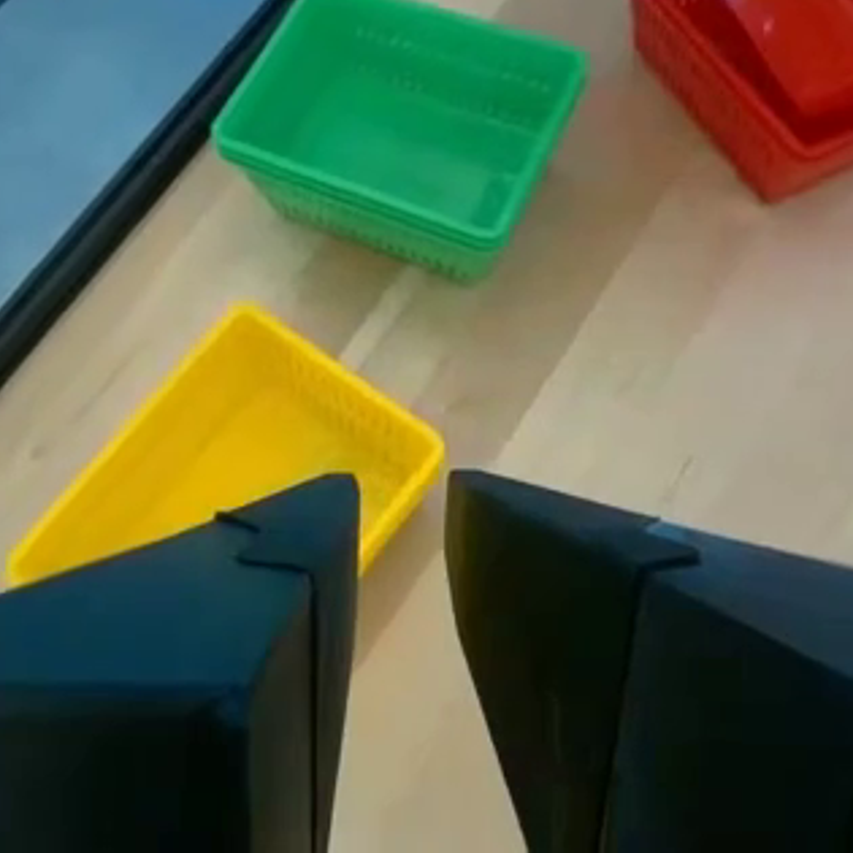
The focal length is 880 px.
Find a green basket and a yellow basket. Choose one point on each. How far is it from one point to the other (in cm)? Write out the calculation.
Green basket: at (391, 123), depth: about 48.6 cm
Yellow basket: at (264, 418), depth: about 41.1 cm
Gap in the image plane: about 17.3 cm
Depth gap = 48.6 - 41.1 = 7.5 cm
Straight-line distance = sqrt(gap in the image plane^2 + depth gap^2) = sqrt(17.3^2 + 7.5^2) = 18.9 cm
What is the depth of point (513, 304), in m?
0.444
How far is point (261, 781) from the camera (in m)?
0.036
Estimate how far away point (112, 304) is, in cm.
47.2
